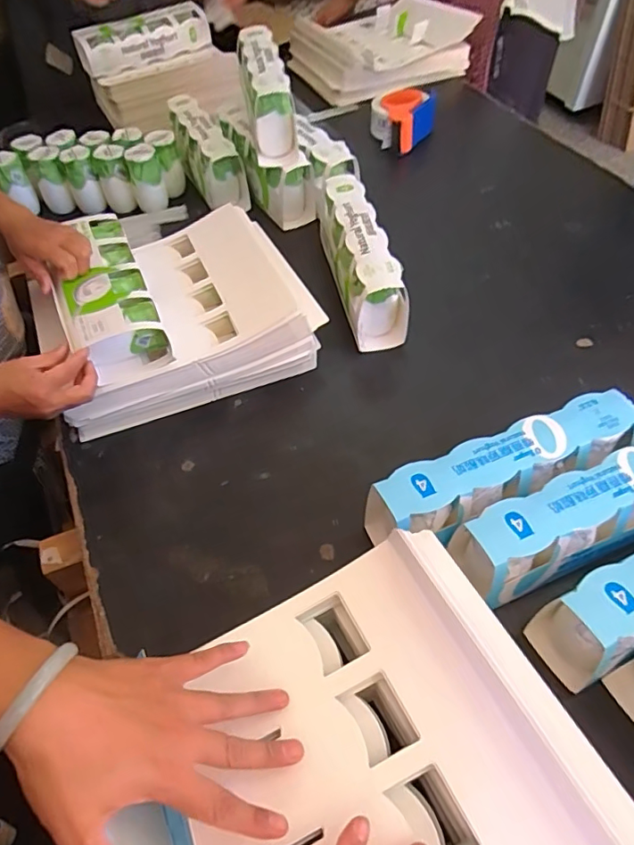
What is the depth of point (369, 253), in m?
0.721
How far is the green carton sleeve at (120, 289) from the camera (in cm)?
67.3
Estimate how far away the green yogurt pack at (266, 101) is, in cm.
84.3
